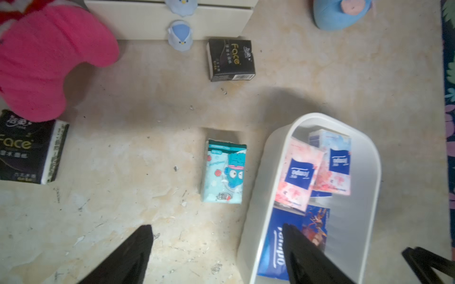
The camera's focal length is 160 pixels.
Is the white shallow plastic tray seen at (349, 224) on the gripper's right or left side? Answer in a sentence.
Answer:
It's right for the white shallow plastic tray seen at (349, 224).
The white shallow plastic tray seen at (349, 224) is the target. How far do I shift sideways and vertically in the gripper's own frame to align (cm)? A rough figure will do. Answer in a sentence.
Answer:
The in-plane displacement from the gripper axis to the white shallow plastic tray seen at (349, 224) amounts to 19 cm right and 12 cm down.
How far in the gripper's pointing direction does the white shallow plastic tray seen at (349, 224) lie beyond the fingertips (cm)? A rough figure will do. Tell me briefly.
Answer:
9 cm forward.
